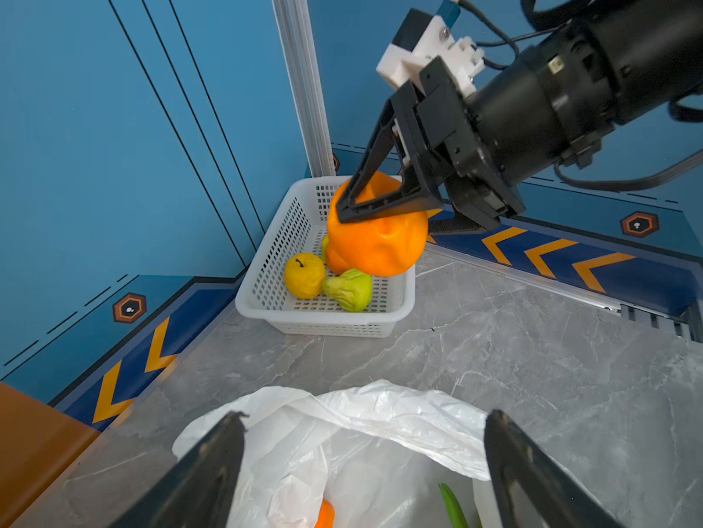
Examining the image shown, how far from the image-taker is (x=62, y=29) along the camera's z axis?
1.059 ft

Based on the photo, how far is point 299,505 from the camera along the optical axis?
27.8cm

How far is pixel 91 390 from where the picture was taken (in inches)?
17.64

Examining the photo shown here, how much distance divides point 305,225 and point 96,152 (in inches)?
14.21

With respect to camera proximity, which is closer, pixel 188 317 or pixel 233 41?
pixel 233 41

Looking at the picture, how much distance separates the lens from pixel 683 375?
0.386 meters

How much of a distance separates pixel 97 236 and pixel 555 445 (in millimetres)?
634

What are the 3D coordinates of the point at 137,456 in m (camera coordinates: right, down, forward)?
(-0.291, 0.246, 0.423)

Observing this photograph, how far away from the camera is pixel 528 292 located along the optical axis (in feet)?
1.662

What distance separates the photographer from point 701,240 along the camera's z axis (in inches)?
15.95

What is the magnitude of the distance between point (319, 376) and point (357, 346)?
0.240 feet

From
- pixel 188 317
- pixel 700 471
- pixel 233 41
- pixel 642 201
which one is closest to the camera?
pixel 700 471

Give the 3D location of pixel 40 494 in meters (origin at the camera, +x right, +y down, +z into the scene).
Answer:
(-0.422, 0.294, 0.428)

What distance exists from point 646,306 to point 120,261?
861 mm

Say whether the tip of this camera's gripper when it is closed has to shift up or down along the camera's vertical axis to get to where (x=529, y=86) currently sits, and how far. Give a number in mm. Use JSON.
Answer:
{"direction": "up", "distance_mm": 130}

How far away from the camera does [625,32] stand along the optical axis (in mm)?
117

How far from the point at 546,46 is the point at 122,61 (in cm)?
45.9

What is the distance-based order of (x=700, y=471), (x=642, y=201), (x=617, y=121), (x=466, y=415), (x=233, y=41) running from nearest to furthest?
(x=617, y=121) < (x=466, y=415) < (x=700, y=471) < (x=642, y=201) < (x=233, y=41)

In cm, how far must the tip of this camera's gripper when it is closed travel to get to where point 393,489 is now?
32.8

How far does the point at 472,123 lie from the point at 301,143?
22.39 inches

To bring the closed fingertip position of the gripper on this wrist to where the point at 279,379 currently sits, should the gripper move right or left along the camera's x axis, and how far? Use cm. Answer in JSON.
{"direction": "left", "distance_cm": 11.5}

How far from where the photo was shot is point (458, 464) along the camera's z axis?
9.33 inches

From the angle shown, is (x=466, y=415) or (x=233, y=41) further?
(x=233, y=41)

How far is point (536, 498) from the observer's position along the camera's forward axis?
2.77 inches

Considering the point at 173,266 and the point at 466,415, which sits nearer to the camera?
the point at 466,415

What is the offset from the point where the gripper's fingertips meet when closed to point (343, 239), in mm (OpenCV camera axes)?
(-9, -66, 115)

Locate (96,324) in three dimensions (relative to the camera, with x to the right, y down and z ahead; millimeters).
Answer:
(-353, 78, 431)
